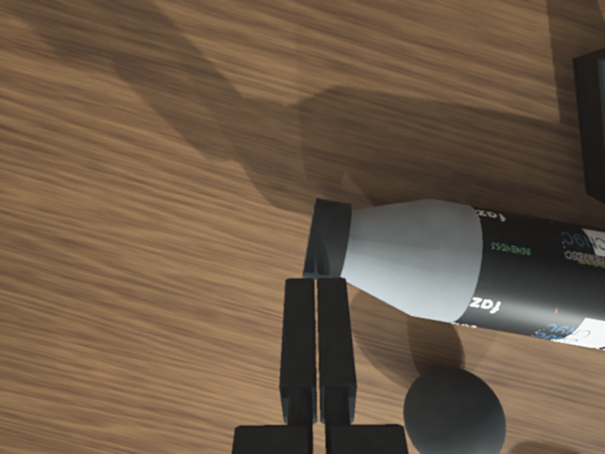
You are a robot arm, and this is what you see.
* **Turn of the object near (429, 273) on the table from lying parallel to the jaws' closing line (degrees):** 11°
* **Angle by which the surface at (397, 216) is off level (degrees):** 72°
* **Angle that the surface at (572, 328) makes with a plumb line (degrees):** 72°
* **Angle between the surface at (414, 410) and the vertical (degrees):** 14°
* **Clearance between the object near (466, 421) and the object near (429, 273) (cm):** 3.2cm
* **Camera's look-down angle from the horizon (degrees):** 66°
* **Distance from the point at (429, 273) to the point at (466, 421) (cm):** 7.3cm
